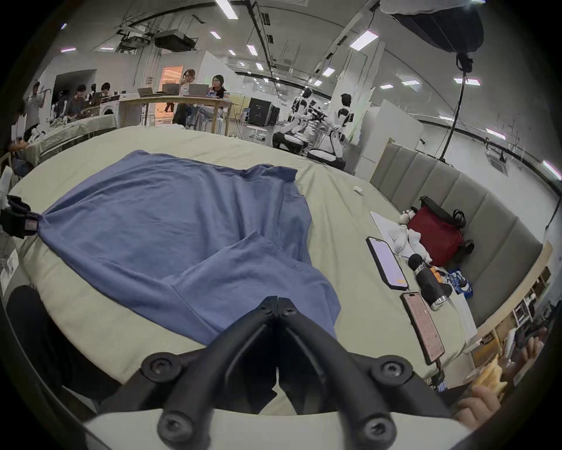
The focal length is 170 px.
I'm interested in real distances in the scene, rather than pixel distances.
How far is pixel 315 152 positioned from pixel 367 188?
7.100 feet

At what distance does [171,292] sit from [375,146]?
335.1 centimetres

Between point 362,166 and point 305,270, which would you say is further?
point 362,166

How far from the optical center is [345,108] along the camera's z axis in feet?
7.268

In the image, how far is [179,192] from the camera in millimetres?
315

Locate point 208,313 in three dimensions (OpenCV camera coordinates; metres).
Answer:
(-0.078, 0.095, 0.153)

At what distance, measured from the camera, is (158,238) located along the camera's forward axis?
0.211 m

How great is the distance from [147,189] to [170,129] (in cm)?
92.2

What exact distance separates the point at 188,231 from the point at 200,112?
2689mm

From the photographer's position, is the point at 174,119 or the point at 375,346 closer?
the point at 375,346

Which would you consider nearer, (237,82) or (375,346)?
(375,346)

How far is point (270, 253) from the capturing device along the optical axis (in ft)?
0.783

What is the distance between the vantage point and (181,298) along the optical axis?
152mm

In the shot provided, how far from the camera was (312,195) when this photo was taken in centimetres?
52.1

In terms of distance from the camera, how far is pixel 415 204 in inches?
25.07

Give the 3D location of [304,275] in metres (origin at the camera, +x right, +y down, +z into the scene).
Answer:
(0.033, 0.070, 0.222)

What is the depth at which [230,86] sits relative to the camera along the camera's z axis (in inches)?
237.98

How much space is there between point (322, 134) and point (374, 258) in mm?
3758

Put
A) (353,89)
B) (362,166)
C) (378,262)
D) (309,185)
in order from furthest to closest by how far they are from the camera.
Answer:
(353,89) > (362,166) > (309,185) > (378,262)

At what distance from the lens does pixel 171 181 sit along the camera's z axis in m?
0.340

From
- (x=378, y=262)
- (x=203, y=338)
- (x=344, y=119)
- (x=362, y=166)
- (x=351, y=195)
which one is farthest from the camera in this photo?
(x=362, y=166)

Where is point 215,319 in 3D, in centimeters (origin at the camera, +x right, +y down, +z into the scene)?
(-7.0, 10.0, 15.0)

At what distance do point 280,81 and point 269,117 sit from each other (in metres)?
2.020
